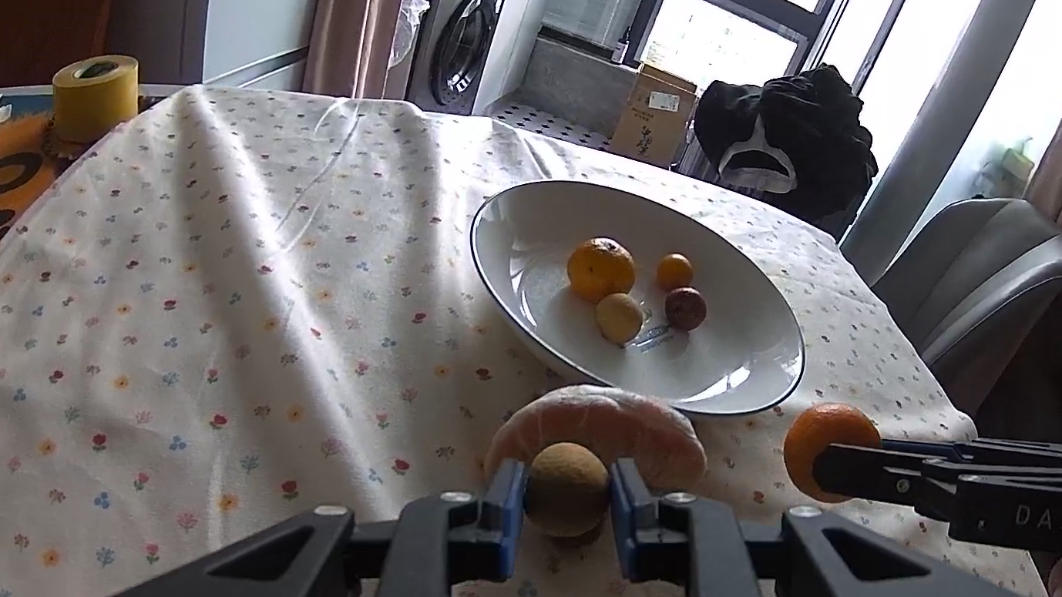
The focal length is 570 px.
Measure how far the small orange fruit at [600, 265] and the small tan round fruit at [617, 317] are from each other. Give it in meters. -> 0.034 m.
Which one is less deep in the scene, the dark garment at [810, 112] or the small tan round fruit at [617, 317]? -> The small tan round fruit.
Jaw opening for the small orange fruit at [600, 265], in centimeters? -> 3.9 cm.
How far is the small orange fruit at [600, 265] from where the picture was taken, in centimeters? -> 33.2 cm.
